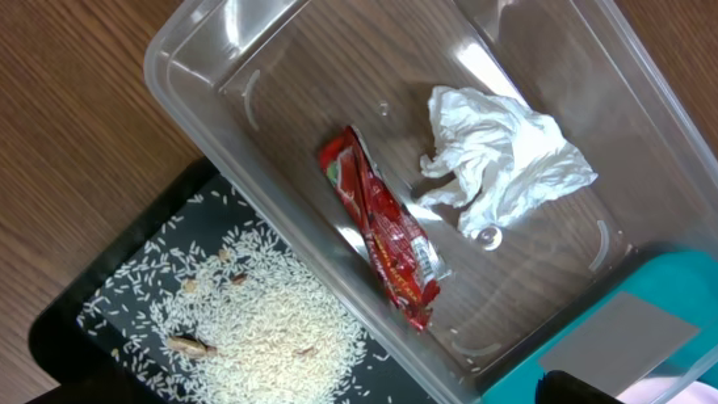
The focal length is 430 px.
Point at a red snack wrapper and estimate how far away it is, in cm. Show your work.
Location: (386, 236)
Edges: (336, 137), (431, 308)
Size in the image = sqrt((431 - 336)**2 + (308 - 137)**2) = 196 px
Physical size ~ 13.5 cm
Depth = focal length * physical size / size in the image = 430 * 13.5 / 196 = 29.6 cm
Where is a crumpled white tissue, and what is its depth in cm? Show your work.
Location: (504, 164)
Edges: (423, 156), (595, 179)
Size in the image = sqrt((595 - 423)**2 + (179 - 156)**2) = 174 px
Physical size ~ 10.9 cm
Depth = focal length * physical size / size in the image = 430 * 10.9 / 174 = 26.9 cm
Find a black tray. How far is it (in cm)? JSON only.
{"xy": [84, 328], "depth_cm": 30.7}
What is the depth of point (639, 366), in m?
0.26
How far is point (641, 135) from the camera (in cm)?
26.6
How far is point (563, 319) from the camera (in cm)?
32.5
